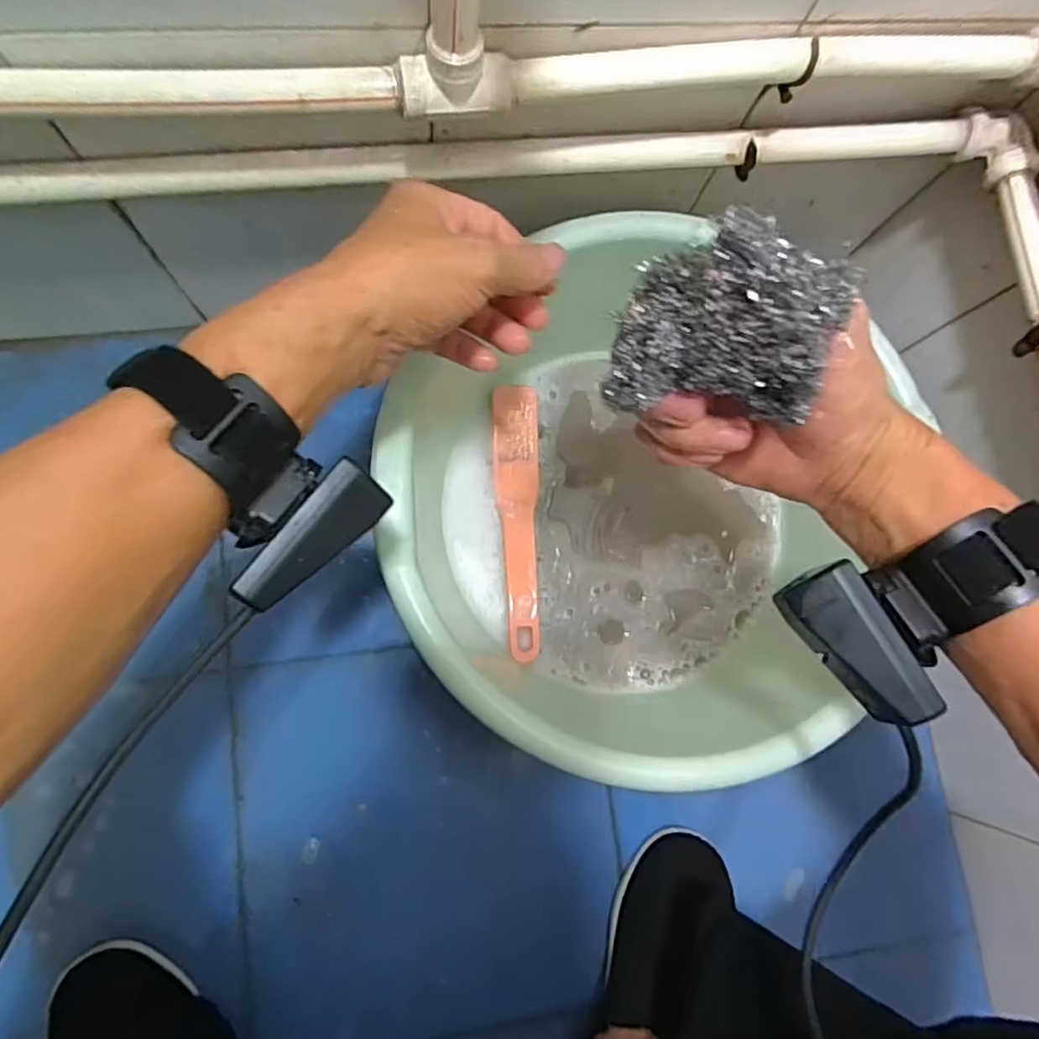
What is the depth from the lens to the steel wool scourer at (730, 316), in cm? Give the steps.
Opposite edges: (620, 316), (851, 316)
Real size parallel to the image plane ≈ 8.1 cm
Size in pixels = 851 − 620 = 231 px
Focal length ≈ 640 px
Depth = focal length × real size ÷ size in pixels = 640 × 8.1 ÷ 231 = 22.4 cm
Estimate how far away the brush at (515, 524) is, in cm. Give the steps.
Opposite edges: (515, 385), (515, 660)
Real size parallel to the image plane ≈ 22.7 cm
Size in pixels = 660 − 385 = 275 px
Depth = focal length × real size ÷ size in pixels = 640 × 22.7 ÷ 275 = 52.8 cm
